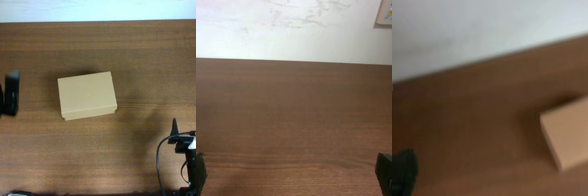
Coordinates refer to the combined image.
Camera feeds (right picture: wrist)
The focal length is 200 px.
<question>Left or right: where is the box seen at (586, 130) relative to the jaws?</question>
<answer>right</answer>
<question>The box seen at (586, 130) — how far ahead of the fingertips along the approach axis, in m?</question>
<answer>0.322</answer>
